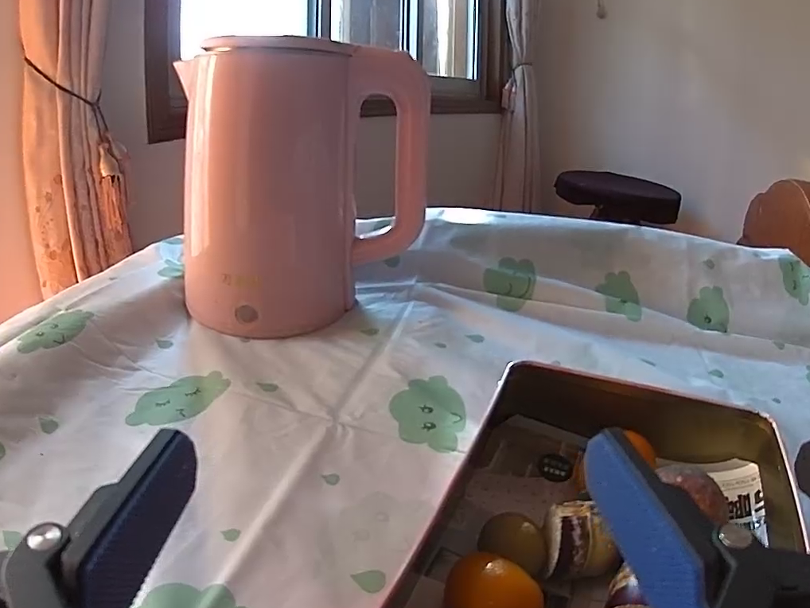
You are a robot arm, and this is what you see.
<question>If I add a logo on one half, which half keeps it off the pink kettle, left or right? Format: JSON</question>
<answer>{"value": "right"}</answer>
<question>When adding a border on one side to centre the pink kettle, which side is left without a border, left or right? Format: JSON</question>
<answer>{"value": "right"}</answer>
